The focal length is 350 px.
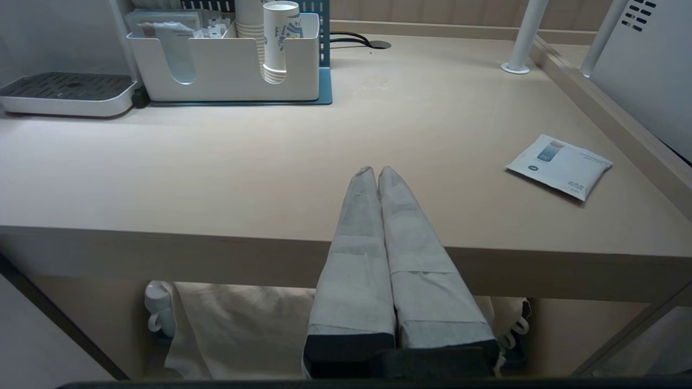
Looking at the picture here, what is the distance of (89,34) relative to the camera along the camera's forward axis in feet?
1.811

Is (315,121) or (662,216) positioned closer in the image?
(662,216)

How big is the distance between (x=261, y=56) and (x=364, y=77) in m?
0.211

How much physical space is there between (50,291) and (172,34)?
1.326 ft

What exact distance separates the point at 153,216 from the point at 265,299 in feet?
1.174

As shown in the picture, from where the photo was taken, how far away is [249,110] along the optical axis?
569mm

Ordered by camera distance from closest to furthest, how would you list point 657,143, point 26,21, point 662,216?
point 662,216, point 657,143, point 26,21

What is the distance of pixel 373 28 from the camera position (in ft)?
2.848

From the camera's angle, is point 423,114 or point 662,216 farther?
point 423,114

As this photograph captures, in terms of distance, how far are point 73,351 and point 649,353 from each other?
1058 mm

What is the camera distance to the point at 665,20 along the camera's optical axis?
1.655 ft

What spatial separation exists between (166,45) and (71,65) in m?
0.202

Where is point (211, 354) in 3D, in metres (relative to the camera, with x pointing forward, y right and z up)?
(0.730, -0.277, -0.321)

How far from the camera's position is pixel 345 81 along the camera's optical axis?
0.666 meters

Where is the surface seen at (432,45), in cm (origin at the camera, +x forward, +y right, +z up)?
(83.0, 20.6, 36.6)

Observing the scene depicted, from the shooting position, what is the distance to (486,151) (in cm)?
50.0

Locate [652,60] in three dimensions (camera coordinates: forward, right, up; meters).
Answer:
(0.525, 0.461, 0.210)

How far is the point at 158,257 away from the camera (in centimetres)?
40.2

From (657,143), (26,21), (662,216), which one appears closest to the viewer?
(662,216)

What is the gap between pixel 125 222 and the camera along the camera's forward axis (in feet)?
1.249

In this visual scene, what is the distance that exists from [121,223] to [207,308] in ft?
1.211

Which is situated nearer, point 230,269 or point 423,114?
point 230,269

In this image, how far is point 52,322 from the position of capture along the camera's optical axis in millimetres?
506
